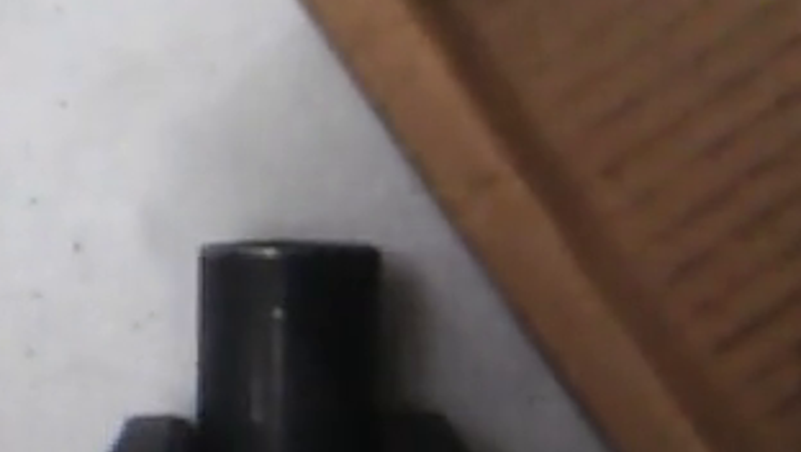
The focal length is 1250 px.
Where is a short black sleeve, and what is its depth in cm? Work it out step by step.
Position in the image: (288, 371)
Edge pixels: (196, 434), (381, 434)
Apparent size = 381 - 196 = 185 px
Actual size: about 1.7 cm
Depth = focal length * actual size / apparent size = 1250 * 1.7 / 185 = 11.5 cm
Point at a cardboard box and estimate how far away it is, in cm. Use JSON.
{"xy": [750, 37], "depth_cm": 12.4}
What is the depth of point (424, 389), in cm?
12.6
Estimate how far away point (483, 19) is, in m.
0.125
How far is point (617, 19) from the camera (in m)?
0.124
